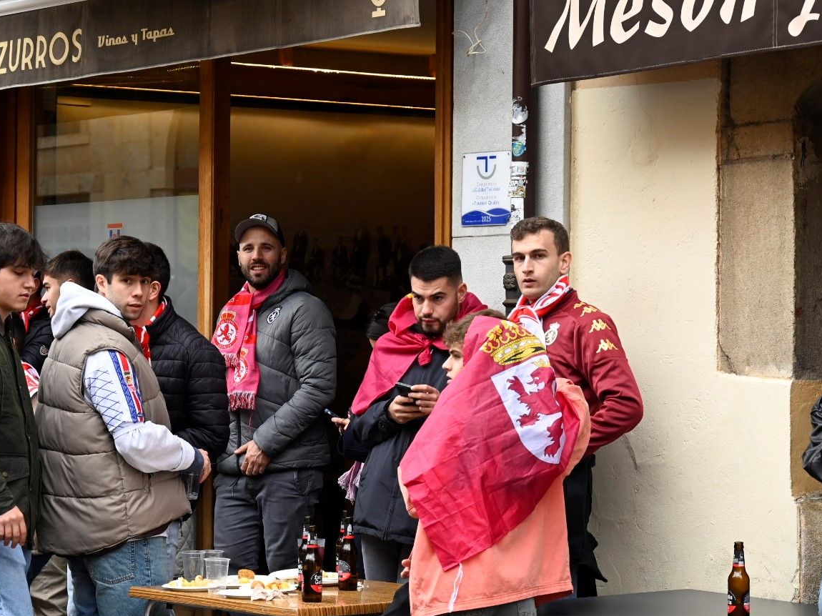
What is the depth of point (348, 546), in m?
5.590
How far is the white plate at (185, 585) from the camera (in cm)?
544.5
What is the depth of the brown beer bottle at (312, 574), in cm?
523.0
